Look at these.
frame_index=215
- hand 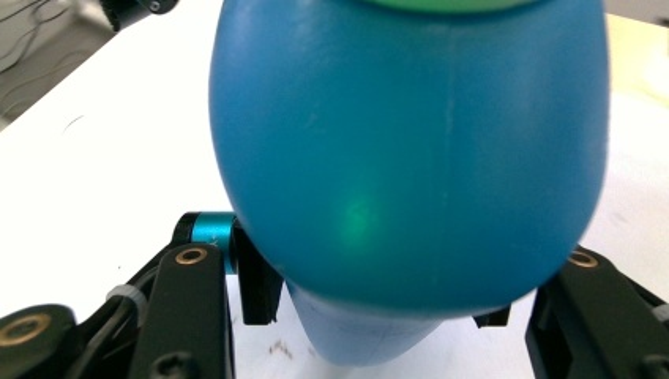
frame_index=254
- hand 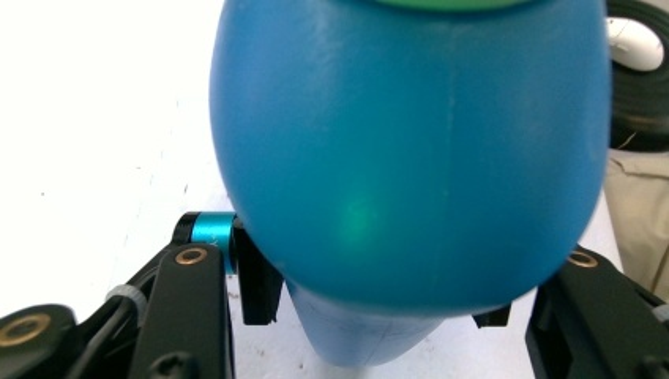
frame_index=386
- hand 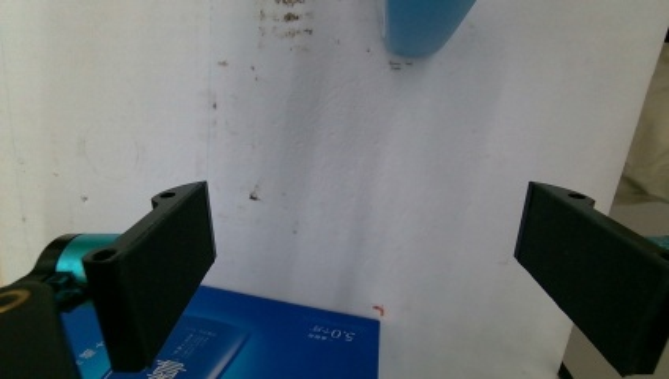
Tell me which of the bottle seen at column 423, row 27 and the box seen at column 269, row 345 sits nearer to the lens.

the bottle

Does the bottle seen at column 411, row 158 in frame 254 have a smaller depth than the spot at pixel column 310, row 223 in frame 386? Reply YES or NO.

YES

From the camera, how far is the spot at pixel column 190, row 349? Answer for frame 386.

~22.4 centimeters

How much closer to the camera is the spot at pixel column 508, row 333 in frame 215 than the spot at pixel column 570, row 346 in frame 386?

10.4 centimeters

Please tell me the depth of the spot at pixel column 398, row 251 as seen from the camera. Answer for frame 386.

~26.4 centimeters

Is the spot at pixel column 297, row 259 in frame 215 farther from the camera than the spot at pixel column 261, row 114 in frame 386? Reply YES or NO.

NO

